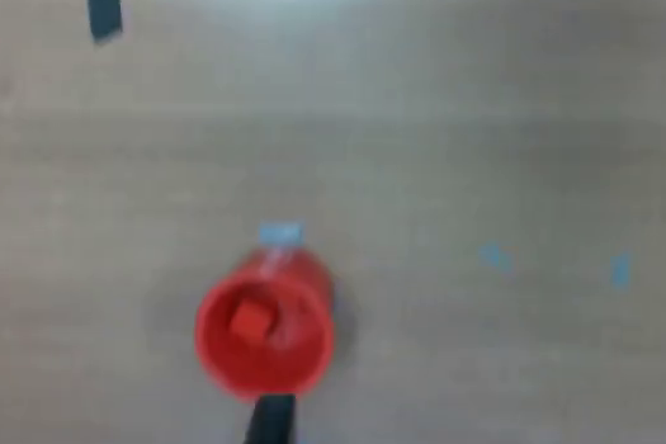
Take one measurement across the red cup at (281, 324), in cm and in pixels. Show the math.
Physical size: about 9.4 cm
Edges: (195, 324), (334, 324)
Size in the image = 334 - 195 = 139 px
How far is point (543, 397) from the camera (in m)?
0.60
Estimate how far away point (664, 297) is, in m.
0.58
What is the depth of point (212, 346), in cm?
54.2
